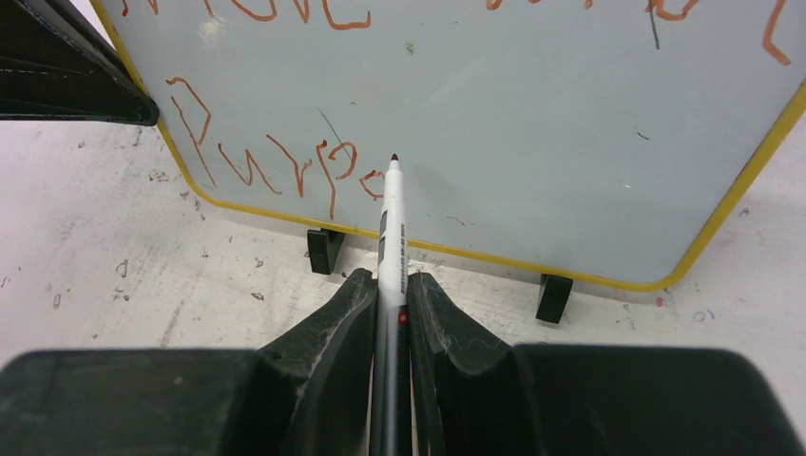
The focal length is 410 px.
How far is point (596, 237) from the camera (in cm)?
20.5
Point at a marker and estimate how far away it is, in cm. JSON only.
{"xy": [390, 423], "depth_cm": 9.6}
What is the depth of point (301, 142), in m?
0.23
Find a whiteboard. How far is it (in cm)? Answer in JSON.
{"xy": [575, 128], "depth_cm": 17.3}
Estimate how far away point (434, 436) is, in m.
0.06
